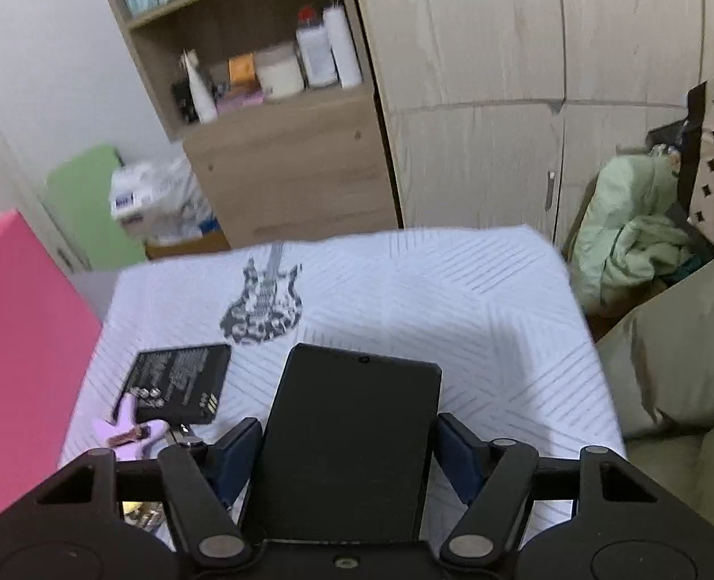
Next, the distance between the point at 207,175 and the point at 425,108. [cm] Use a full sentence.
The 3D distance between the point at 207,175 and the point at 425,108 comes to 53.4 centimeters.

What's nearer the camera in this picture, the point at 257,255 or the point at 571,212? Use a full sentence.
The point at 257,255 and the point at 571,212 differ in depth, and the closer of them is the point at 257,255.

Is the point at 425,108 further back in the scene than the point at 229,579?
Yes.

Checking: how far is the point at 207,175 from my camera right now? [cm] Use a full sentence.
Relative to the camera, the point at 207,175 sits at a depth of 96.7 centimeters.

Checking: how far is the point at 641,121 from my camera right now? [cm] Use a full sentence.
Seen from the camera, the point at 641,121 lies at a depth of 80.3 centimeters.

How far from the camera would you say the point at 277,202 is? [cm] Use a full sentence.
The z-distance from the camera to the point at 277,202 is 102.2 centimeters.

